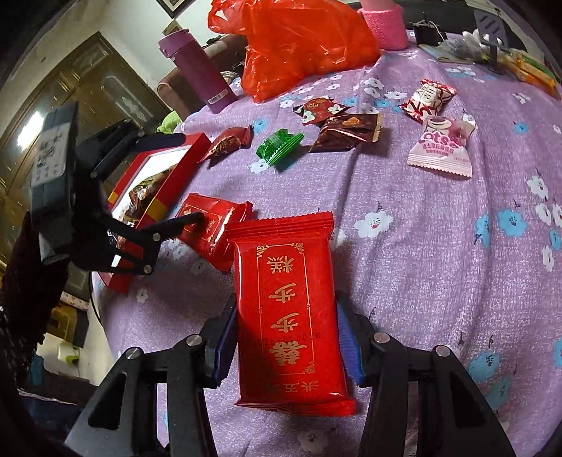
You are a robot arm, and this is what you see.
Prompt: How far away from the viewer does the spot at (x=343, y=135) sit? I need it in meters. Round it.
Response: 0.17 meters

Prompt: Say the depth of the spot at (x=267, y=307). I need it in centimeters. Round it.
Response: 10 centimeters

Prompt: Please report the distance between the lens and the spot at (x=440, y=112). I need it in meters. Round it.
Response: 0.16 meters

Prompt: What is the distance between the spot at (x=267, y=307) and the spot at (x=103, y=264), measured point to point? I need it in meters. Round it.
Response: 0.13 meters

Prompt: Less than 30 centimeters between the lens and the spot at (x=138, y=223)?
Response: Yes

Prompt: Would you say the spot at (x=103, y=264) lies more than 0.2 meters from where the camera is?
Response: No

